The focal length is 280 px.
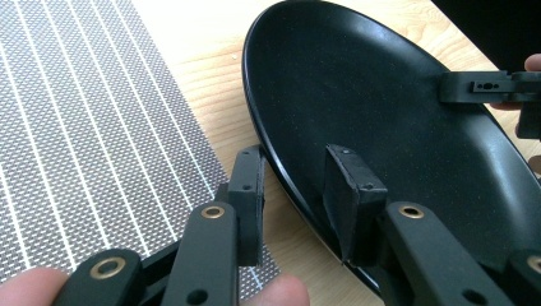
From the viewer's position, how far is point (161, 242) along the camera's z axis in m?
0.125

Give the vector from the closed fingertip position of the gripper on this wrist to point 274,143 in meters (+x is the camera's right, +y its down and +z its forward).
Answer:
(-0.008, -0.011, -0.009)

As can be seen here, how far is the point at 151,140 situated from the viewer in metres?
0.147

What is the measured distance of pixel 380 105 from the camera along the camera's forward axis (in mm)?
211

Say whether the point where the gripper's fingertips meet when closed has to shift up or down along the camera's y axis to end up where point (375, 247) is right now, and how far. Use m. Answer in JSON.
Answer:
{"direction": "down", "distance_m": 0.019}

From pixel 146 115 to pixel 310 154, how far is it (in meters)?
0.093

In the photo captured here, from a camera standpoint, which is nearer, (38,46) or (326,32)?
(38,46)

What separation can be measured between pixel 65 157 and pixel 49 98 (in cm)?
3.4

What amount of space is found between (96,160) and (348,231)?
119mm

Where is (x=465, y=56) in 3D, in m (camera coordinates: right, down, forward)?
(0.274, -0.136, 0.386)

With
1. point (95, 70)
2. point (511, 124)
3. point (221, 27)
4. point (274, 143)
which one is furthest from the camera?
point (511, 124)

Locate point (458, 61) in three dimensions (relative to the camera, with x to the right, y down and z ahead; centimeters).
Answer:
(25.2, -12.3, 36.8)

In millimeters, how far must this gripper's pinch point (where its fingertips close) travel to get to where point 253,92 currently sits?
37

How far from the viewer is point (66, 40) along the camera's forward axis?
15.6 cm

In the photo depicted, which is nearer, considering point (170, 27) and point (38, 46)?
point (38, 46)

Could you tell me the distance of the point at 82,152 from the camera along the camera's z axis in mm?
130

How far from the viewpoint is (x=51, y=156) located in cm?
12.5

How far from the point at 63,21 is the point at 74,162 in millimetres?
94

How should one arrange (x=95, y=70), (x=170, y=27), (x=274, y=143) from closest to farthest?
(x=274, y=143) < (x=95, y=70) < (x=170, y=27)

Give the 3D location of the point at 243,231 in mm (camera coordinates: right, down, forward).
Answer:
(-8, 22, 76)

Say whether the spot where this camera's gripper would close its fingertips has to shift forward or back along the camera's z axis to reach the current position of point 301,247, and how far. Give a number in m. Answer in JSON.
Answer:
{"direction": "forward", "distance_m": 0.039}

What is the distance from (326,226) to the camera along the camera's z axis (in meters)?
0.092

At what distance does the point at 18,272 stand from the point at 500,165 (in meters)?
0.289

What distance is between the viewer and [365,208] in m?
0.074

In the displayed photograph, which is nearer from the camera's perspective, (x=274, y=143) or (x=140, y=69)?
(x=274, y=143)

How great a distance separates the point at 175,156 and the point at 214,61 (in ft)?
0.266

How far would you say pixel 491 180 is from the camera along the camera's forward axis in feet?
0.665
